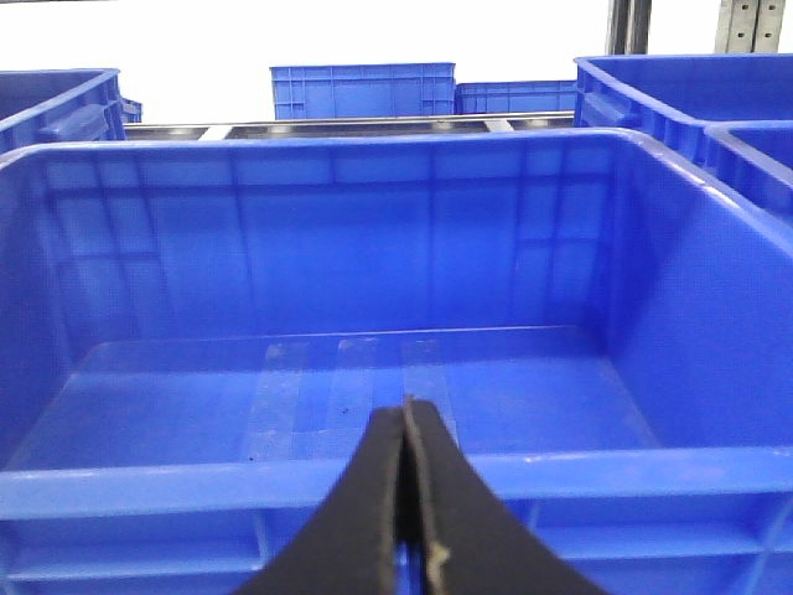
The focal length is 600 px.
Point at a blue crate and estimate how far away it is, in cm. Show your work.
Position in the image: (364, 89)
Endpoints: (273, 93), (454, 88)
Apparent span = √((454 − 273)² + (93 − 88)²) = 181 px
Physical span ≈ 32.3 cm
Depth = focal length × physical span ÷ apparent span = 600 × 32.3 ÷ 181 = 107.1 cm
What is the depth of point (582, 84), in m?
0.647
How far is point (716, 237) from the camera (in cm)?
29.8
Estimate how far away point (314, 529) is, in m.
0.075
